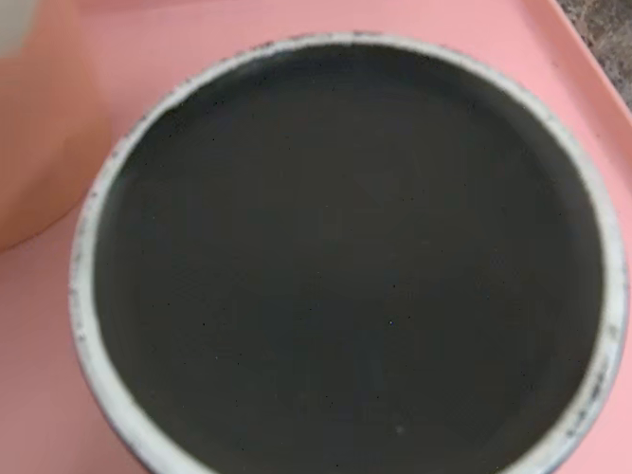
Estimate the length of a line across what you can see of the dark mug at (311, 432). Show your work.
True size ≈ 5.6 cm
Edge pixels: (117, 432), (585, 432)
Size in the image = 585 - 117 = 468 px
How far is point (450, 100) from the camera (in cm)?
10.5
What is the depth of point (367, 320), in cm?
8.8
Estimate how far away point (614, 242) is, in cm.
9.0
